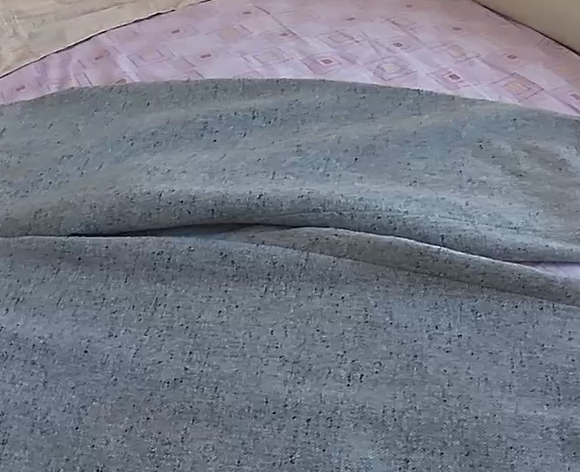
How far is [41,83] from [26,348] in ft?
1.178

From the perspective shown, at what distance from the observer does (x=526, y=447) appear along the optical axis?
25.8cm

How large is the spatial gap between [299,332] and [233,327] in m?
0.035

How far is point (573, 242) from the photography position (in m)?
0.363

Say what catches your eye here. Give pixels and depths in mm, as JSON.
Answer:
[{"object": "bed", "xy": [315, 37], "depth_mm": 616}, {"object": "pants", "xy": [232, 352], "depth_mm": 310}]

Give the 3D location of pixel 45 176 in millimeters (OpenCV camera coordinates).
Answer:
(-170, -47, 412)

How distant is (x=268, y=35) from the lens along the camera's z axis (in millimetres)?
622

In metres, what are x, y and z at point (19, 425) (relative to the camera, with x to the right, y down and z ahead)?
(-0.136, 0.089, 0.278)

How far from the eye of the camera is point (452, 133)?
0.453 m

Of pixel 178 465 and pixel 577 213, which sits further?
pixel 577 213

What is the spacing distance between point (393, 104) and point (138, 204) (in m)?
0.223

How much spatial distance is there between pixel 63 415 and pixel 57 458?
2.4 centimetres

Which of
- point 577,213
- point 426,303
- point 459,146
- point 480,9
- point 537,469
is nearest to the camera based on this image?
point 537,469

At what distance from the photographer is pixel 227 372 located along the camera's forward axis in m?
0.300

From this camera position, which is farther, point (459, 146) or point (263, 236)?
point (459, 146)

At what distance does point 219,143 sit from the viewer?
447 mm

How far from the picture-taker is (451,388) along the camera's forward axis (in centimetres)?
28.6

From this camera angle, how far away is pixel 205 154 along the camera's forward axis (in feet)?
1.396
